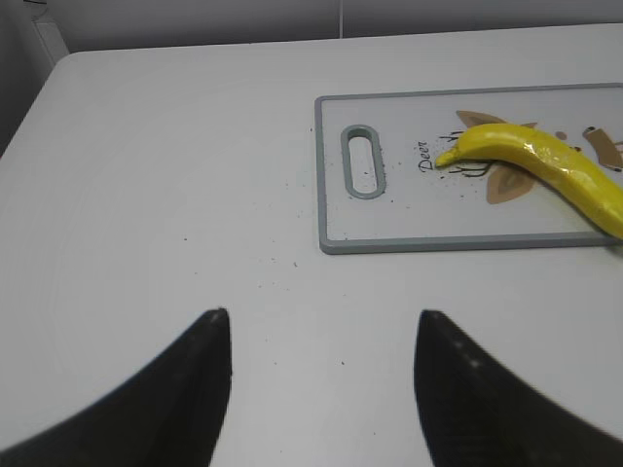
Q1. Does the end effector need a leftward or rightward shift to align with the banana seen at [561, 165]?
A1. right

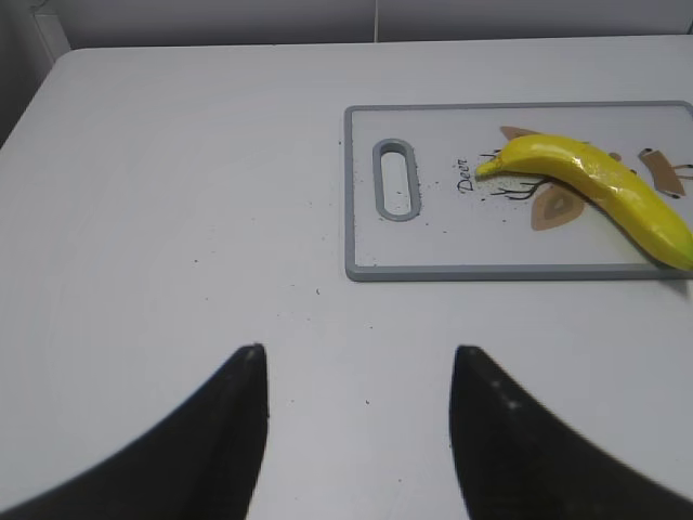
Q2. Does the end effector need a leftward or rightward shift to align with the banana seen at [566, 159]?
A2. right

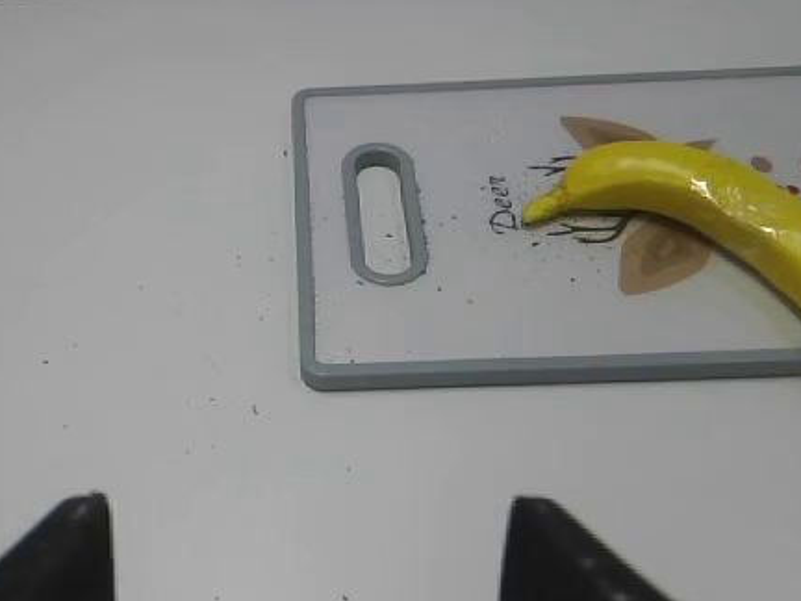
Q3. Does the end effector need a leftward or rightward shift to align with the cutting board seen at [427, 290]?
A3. right

